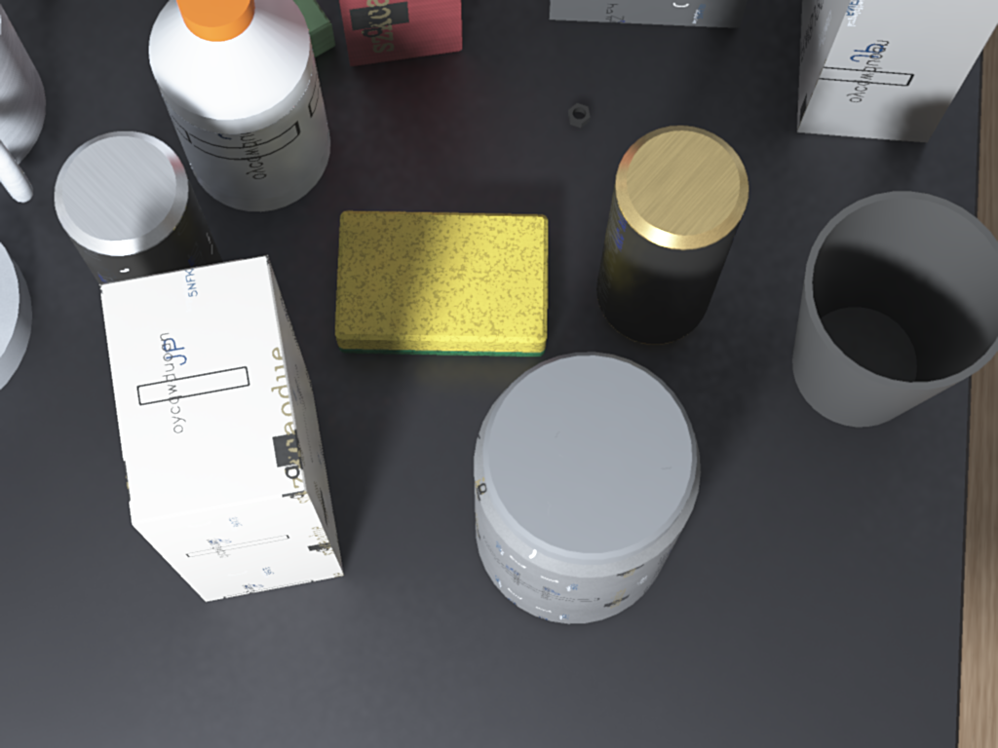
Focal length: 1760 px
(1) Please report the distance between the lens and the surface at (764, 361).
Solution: 0.816 meters
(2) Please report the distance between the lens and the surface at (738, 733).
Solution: 0.767 meters
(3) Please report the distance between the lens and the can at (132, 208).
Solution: 0.692 meters
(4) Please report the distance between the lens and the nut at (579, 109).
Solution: 0.849 meters
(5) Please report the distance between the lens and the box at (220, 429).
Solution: 0.629 meters
